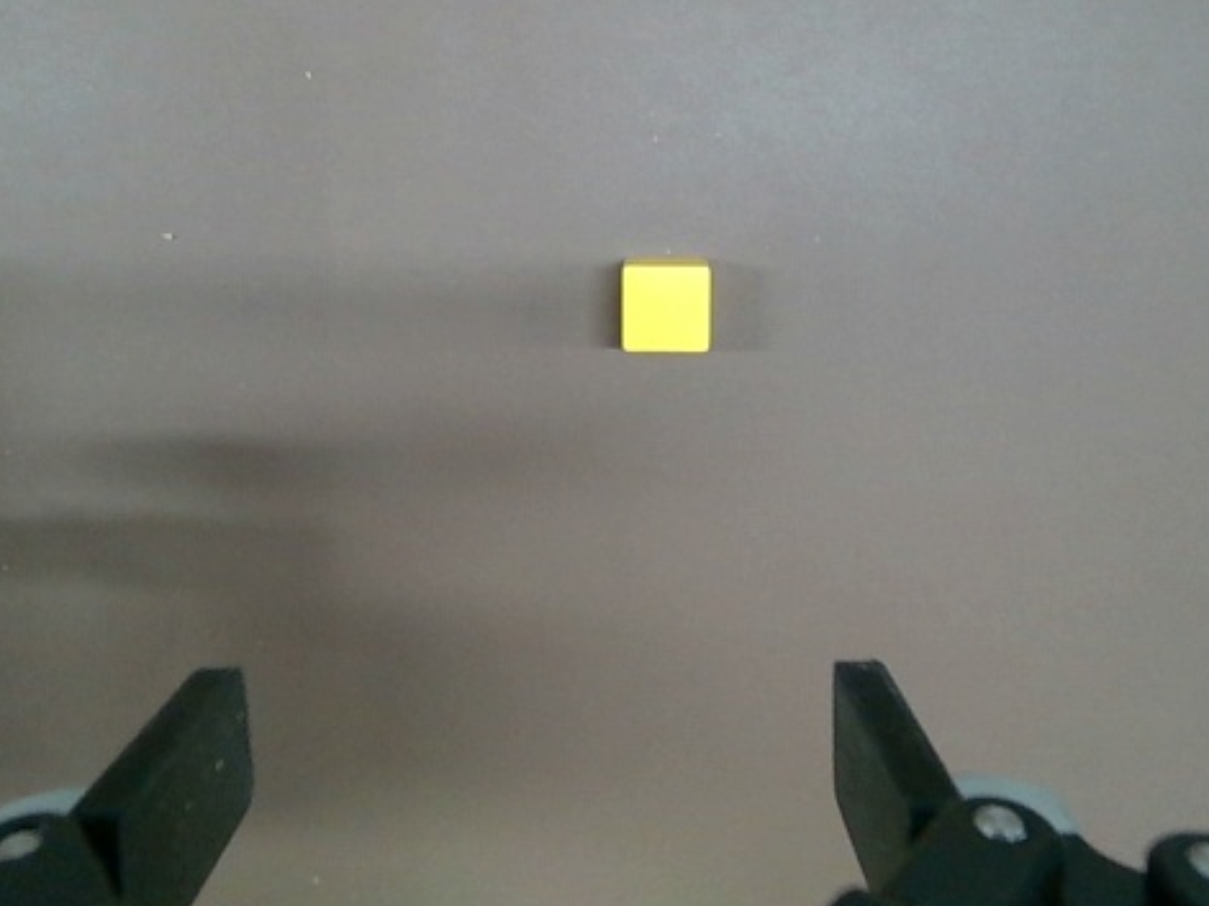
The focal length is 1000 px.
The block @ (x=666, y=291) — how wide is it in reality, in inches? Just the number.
2.0
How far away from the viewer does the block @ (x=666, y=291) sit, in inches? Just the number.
22.5
